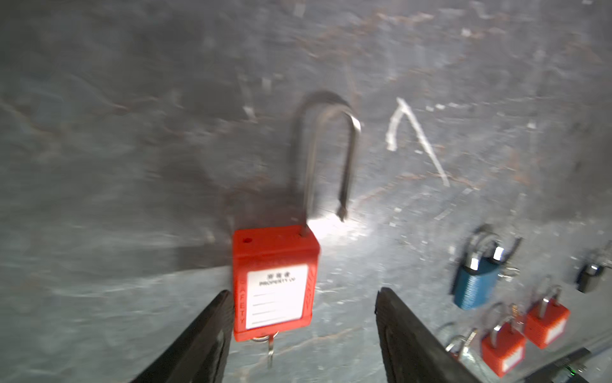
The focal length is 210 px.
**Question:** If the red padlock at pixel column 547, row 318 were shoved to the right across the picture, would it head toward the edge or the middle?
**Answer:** the edge

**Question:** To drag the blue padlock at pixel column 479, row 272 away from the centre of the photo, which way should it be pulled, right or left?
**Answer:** right

